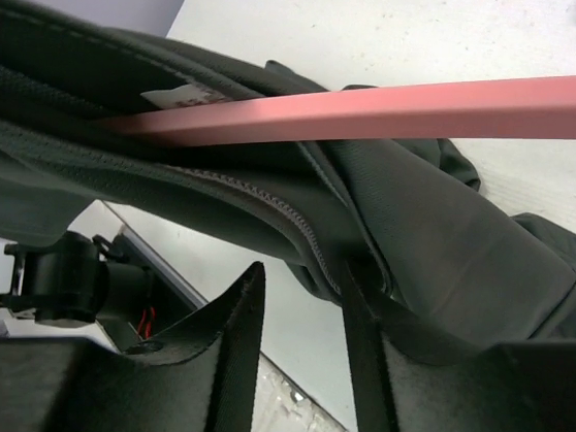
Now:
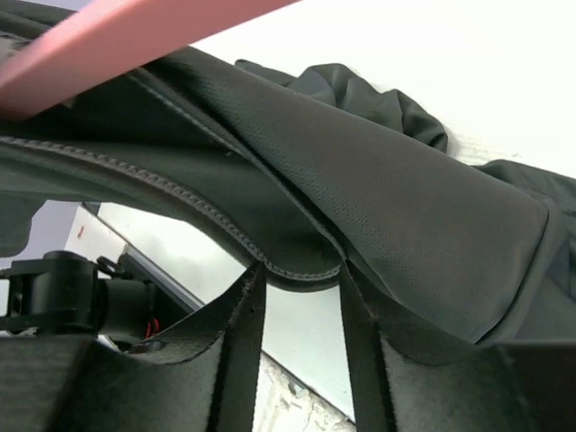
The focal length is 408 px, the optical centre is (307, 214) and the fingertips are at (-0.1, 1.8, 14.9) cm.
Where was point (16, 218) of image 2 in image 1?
[62, 213]
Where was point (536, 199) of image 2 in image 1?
[566, 262]
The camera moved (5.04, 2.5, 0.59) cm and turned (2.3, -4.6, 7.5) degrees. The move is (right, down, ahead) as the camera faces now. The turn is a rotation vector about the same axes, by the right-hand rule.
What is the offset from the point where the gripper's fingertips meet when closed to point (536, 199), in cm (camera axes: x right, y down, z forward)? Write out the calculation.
Match in image 1: (566, 262)
Lens distortion: small
With the camera's turn undone = (566, 262) rotated by (-2.3, 4.6, -7.5) degrees = (621, 243)
Parallax in x = 621 - 536 = 85 px
Pixels from centre = 621 - 307 = 314 px
Depth = (focal length · move right - pixels from centre · move ahead) / parallax = (408 · 5.04 - 314 · 0.59) / 85 = (2056.32 - 185.26) / 85 = 1871.06 / 85 = 22.0 cm
Right of the camera = (x - centre x) · depth / focal length = (536 - 307) · 22.0 / 408 = 12.3 cm
Down from the camera = (y - centre y) · depth / focal length = (199 - 214) · 22.0 / 408 = -0.8 cm
From the fingertips = (right, down, depth) - fingertips = (12.3, -0.8, 22.0) - (-0.1, 1.8, 14.9) = (12.4, -2.6, 7.1) cm
If I closed now, would that point be between the fingertips? no
